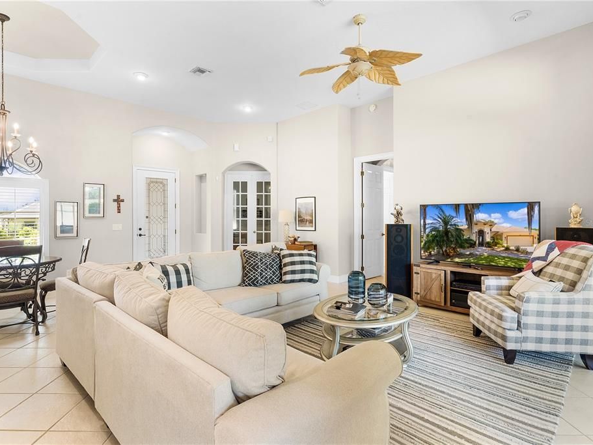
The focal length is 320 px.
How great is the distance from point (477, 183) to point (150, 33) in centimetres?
432

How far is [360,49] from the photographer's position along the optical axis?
2.80 m

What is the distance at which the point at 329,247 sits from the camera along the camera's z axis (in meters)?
5.98

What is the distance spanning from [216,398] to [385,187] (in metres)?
6.57

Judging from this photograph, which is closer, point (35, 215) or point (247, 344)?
point (247, 344)

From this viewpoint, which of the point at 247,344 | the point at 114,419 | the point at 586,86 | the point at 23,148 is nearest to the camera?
the point at 247,344

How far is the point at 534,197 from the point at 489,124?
3.42 feet

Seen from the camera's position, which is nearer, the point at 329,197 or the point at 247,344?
the point at 247,344

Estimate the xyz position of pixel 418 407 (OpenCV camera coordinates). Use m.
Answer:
(0.78, 1.18, 2.06)

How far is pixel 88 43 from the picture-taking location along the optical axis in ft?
13.1

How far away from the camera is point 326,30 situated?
346 centimetres

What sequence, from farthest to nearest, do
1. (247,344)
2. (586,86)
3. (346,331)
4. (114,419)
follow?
(586,86) → (346,331) → (114,419) → (247,344)

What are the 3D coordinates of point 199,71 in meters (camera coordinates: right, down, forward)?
(-1.34, -2.09, 4.41)

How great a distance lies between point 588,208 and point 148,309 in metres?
4.32

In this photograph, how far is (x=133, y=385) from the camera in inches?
55.6

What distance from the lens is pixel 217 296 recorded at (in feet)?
10.2

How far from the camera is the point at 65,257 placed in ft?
16.2

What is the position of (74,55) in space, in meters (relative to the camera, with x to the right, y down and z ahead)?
(-2.99, -2.25, 4.25)

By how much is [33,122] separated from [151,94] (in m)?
1.71

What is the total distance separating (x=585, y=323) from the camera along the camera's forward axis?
2602 millimetres

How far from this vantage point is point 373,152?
19.1ft

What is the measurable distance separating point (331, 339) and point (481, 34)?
369cm

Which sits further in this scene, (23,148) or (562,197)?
(23,148)
